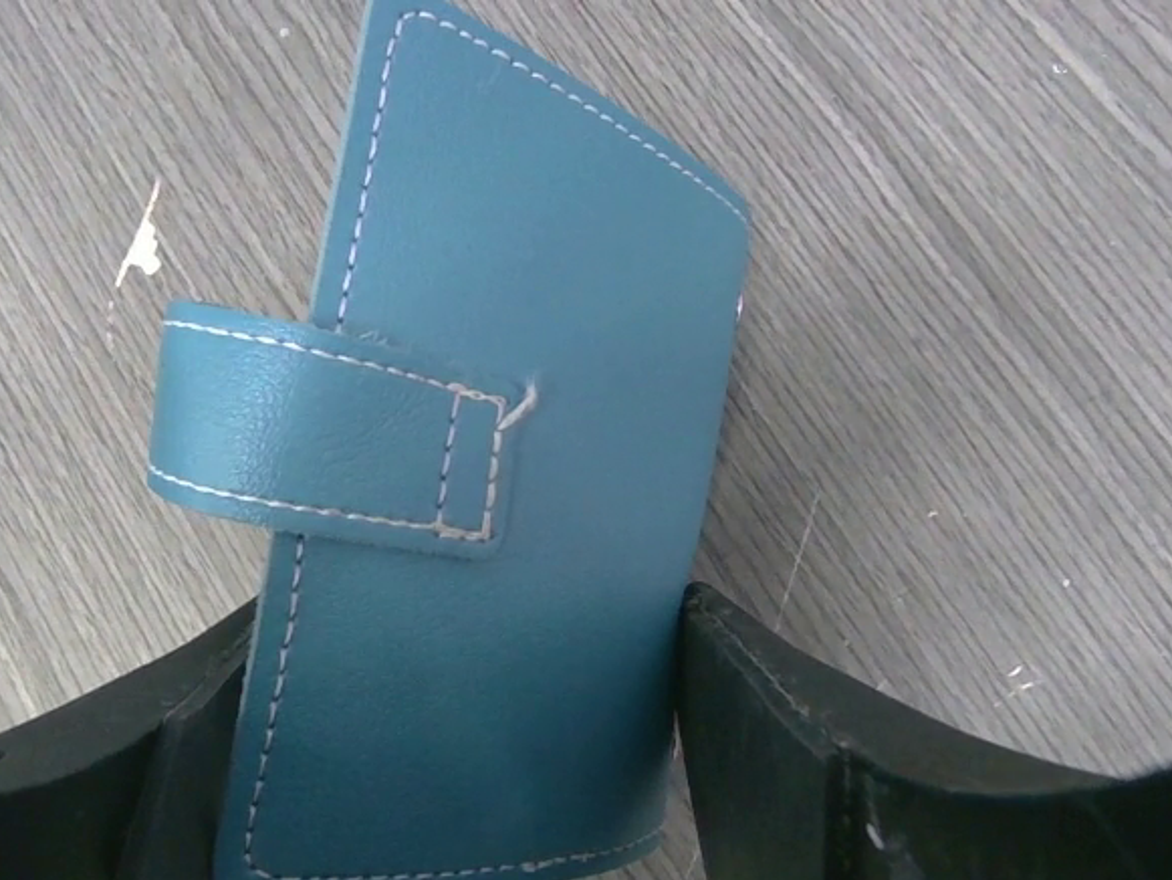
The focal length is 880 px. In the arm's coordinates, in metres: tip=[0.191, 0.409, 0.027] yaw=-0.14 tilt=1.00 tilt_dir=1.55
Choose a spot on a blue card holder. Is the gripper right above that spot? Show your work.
Blue card holder: pixel (462, 432)
Spot straight below the gripper: (490, 601)
Gap right in the picture ≈ 0.007 m, after correcting for the viewing angle (in raw pixels, the point is left of the landing spot)
Gap up in the picture ≈ 0.020 m
Picture right, in the arm's axes = (cos(yaw), sin(yaw)) = (cos(-0.14), sin(-0.14)) = (0.990, -0.140)
Picture up, in the arm's axes = (-sin(yaw), cos(yaw)) = (0.140, 0.990)
Move = gap right × picture right + gap up × picture up = 0.007 × (0.990, -0.140) + 0.020 × (0.140, 0.990) = (0.010, 0.019) m
New position = tip + move = (0.191, 0.409) + (0.010, 0.019) = (0.201, 0.428) m
Distance to move = √(0.010² + 0.019²) = 0.021 m
Lined up (within 0.02 m)? 0.021 ≥ 0.02, so no
